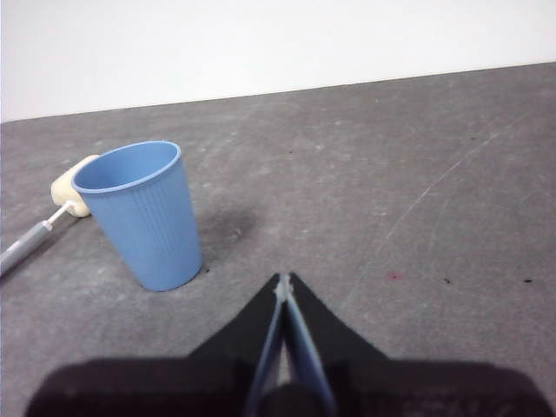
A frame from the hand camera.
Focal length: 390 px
Q: If an object at the centre and the cup were listed from left to right, would the cup be listed before or after the centre object?
[A] before
[B] after
A: A
Q: Of the left or right border of the picture, which does the cup sit nearer to?
[A] right
[B] left
A: B
